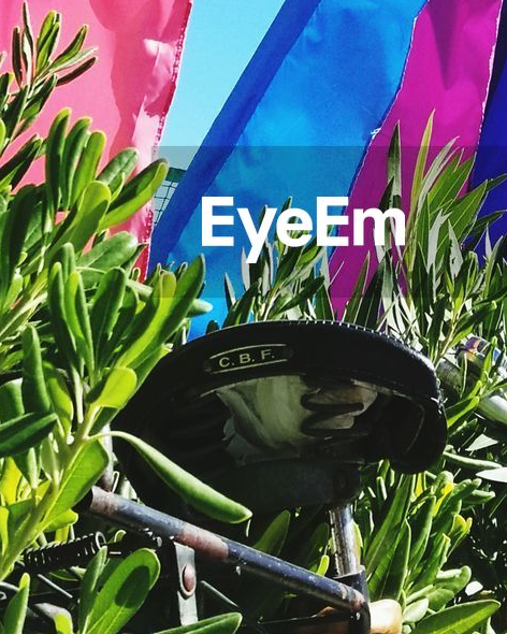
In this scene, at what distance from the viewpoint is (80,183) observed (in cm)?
68

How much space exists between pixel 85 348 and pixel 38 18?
3569mm

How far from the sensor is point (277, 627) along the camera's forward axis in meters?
1.27

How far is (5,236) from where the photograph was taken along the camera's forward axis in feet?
2.05

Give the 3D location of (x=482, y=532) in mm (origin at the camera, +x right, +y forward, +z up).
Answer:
(339, 2005, -317)

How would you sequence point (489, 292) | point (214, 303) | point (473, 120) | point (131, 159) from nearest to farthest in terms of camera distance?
point (131, 159) < point (489, 292) < point (214, 303) < point (473, 120)

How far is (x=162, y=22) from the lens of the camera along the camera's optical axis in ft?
13.9

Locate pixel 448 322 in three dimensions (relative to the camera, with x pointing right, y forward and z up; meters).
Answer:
(0.28, 1.93, -0.01)

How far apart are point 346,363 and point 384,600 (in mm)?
354

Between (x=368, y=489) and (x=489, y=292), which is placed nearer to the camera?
(x=368, y=489)

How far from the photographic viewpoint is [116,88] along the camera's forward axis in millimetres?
4176

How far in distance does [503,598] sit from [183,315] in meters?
1.44

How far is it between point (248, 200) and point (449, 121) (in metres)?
1.17

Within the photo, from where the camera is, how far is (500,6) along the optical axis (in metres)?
5.28

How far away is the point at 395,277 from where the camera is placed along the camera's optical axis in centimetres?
205

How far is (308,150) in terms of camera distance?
4.61 m

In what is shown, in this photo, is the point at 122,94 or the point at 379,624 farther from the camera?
the point at 122,94

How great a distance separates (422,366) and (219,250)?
301 centimetres

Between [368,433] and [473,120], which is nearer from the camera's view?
[368,433]

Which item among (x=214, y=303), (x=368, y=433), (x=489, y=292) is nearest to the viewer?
(x=368, y=433)

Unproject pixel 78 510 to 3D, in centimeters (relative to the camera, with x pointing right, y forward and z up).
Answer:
(-10, 81, -11)

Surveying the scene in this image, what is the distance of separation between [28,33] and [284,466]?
0.56 meters

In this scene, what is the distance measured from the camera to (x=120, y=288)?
0.58 meters
